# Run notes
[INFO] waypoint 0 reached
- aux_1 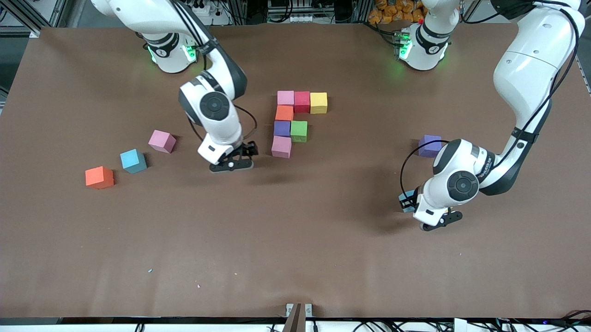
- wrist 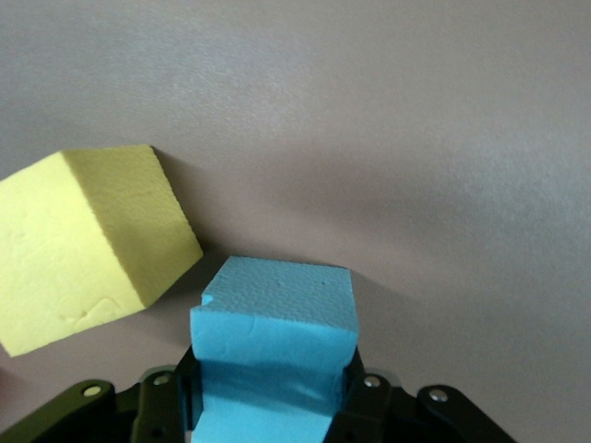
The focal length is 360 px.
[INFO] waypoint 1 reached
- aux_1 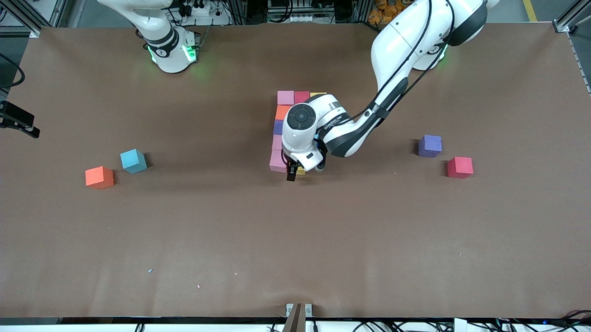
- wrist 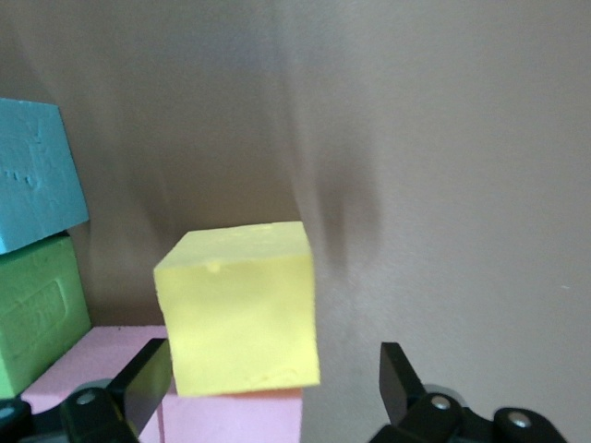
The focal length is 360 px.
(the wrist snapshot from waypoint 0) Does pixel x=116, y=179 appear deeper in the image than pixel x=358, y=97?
No
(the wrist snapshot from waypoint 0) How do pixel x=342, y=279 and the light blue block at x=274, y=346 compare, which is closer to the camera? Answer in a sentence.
I'd say the light blue block at x=274, y=346.
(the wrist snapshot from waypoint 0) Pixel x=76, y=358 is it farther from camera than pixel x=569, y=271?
Yes
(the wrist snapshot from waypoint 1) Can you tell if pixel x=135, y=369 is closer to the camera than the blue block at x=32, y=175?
Yes
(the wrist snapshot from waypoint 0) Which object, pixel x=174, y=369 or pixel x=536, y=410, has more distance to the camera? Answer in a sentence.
It's pixel x=536, y=410.
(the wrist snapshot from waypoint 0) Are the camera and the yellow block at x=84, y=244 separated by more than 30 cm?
No
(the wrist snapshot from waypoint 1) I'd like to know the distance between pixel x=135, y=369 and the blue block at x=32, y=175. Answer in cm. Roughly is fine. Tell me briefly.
Around 10 cm.
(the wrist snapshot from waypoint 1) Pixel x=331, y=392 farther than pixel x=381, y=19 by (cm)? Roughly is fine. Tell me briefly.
Estimated 5 cm.
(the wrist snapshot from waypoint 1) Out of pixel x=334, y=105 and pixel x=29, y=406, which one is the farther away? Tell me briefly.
Pixel x=334, y=105.
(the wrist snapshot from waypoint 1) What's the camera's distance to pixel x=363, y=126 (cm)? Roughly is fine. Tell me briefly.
Approximately 18 cm.
